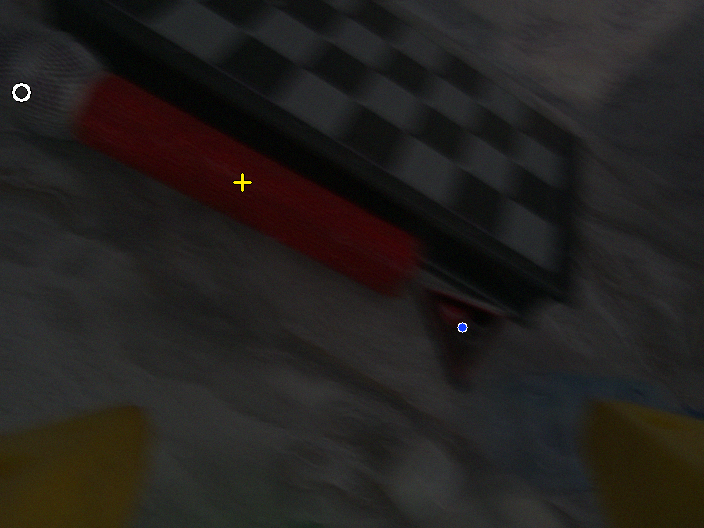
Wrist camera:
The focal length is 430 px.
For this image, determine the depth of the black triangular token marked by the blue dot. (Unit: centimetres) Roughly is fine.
~27 cm

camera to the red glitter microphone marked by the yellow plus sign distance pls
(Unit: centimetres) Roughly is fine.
~22 cm

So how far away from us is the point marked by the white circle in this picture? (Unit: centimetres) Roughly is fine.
~19 cm

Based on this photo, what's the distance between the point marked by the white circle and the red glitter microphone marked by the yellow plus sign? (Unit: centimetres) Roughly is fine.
~10 cm

